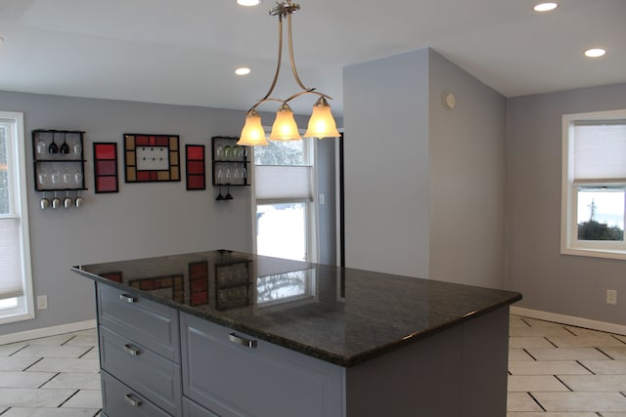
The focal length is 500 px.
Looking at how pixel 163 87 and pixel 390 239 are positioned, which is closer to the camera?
pixel 390 239

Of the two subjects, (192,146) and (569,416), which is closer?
(569,416)

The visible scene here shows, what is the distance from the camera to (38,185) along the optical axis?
426 cm

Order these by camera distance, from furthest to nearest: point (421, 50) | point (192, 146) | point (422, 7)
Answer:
point (192, 146)
point (421, 50)
point (422, 7)

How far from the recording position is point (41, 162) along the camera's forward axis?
4.26 m

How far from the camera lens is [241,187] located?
5.54m

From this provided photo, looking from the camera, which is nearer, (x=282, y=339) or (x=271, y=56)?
(x=282, y=339)

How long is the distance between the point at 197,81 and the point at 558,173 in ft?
10.9

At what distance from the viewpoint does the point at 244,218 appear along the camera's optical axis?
5.59 m

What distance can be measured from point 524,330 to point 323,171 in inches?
119

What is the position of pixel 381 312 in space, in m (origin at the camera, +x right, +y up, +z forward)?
(0.24, -0.37, 1.76)

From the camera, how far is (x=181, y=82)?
421cm

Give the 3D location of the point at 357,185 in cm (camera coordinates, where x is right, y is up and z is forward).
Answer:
(34, 18, 380)

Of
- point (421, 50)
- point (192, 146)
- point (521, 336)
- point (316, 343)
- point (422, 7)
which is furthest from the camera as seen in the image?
point (192, 146)

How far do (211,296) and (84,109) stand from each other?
3252 millimetres

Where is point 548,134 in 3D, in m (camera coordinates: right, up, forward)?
(2.16, 0.68, 4.54)

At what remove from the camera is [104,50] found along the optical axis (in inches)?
129

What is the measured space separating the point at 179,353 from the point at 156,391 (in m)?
0.31

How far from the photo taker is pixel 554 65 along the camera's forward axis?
3680 mm

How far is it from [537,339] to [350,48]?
2805 millimetres

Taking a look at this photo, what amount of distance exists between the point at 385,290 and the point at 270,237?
12.8ft

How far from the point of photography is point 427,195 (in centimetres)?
339

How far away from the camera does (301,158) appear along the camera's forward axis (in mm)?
6203
